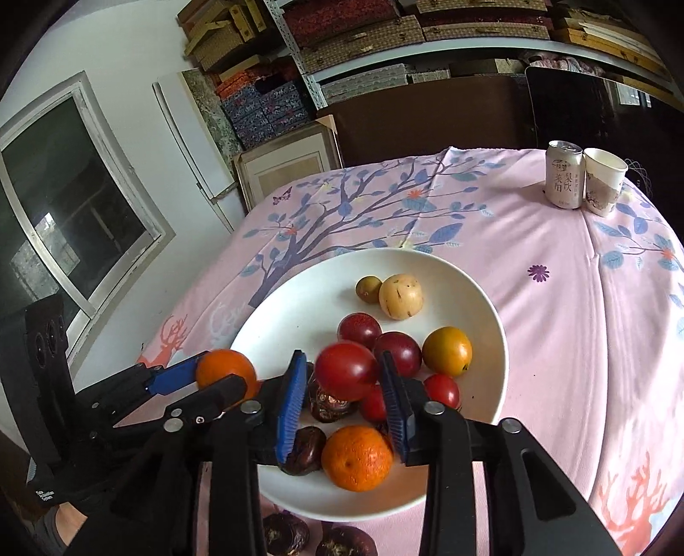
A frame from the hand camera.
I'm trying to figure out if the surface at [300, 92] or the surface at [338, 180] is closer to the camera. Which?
Pretty sure it's the surface at [338, 180].
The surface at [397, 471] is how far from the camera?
I'd estimate 0.148 m.
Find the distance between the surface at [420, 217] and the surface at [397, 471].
Straight line: 0.324 m.
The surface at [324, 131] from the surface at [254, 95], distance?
They're about 0.546 m apart.
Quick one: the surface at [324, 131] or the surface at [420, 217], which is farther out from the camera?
The surface at [324, 131] is the farther one.
